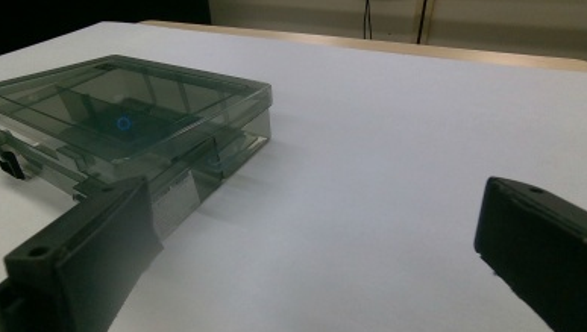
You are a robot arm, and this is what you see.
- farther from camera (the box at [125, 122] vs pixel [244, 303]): The box at [125, 122]
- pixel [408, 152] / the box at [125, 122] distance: 22 cm
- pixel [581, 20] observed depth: 121 cm
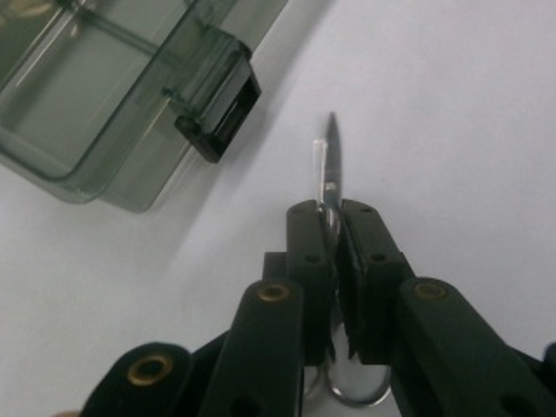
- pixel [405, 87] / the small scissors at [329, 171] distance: 4 cm
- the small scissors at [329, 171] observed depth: 12 cm
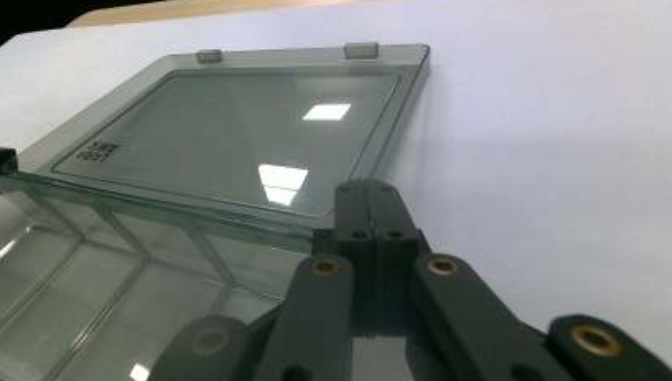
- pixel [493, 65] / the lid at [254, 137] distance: 13 cm
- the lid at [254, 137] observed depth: 19 cm
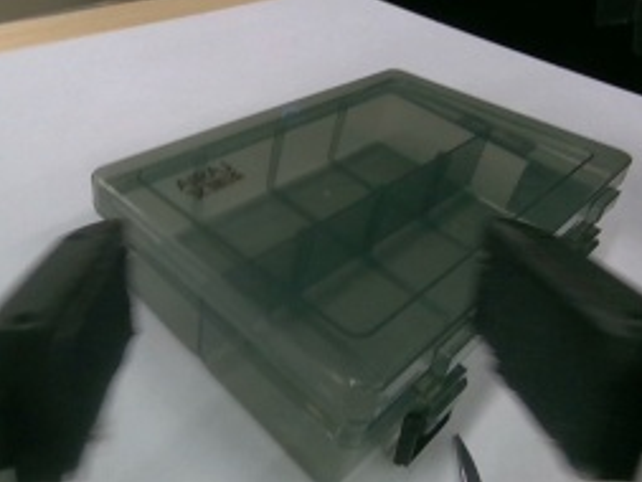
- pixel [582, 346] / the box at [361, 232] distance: 17 cm
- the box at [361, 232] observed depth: 24 cm
